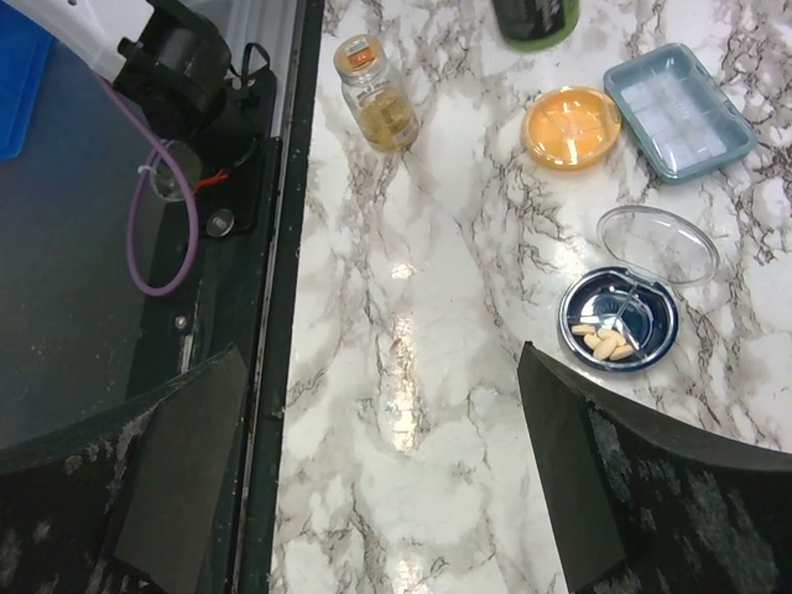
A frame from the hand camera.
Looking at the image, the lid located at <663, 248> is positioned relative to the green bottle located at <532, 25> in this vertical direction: down.
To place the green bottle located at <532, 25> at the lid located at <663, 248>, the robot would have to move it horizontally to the right in the image.
